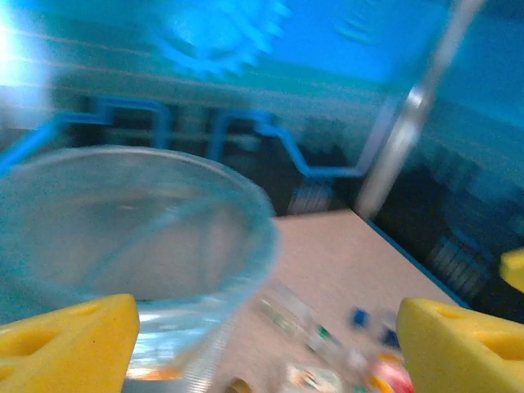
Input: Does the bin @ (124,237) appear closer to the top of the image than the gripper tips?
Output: Yes.
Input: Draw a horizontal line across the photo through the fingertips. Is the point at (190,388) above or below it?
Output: Below.
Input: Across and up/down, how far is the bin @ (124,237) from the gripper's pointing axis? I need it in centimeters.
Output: Left by 19.9 cm, down by 18.0 cm.
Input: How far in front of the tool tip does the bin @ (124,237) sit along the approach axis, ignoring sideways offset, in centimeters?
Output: 29.7 cm.
